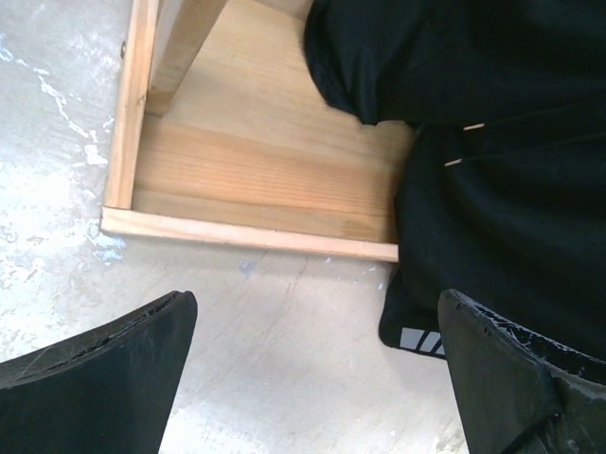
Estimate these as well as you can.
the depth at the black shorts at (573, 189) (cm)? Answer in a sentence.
The black shorts at (573, 189) is at a depth of 23.6 cm.
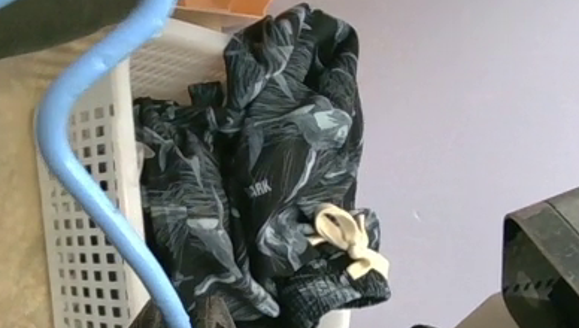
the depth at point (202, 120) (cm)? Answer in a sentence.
Point (202, 120) is at a depth of 47.0 cm.
